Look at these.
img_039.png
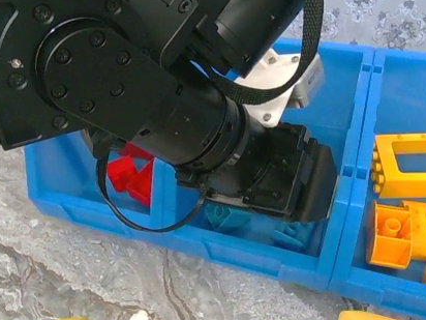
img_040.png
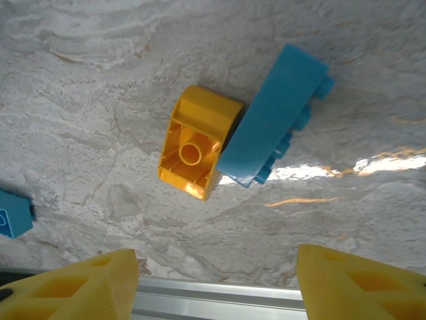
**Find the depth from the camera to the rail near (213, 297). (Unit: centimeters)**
21

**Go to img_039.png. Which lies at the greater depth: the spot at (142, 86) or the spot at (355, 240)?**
spot at (355, 240)

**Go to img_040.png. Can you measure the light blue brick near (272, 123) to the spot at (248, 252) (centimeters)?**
10

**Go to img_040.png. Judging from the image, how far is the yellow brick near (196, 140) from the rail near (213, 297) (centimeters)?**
14

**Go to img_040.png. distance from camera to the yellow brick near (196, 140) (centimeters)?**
14

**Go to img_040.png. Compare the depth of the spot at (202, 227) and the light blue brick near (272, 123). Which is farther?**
spot at (202, 227)

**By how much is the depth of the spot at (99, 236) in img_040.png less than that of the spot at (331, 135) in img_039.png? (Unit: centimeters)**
27

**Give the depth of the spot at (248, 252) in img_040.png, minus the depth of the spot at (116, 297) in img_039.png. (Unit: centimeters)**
-21

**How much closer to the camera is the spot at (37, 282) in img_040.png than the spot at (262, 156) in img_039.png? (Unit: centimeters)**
20

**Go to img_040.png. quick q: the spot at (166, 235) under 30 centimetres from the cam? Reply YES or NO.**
YES

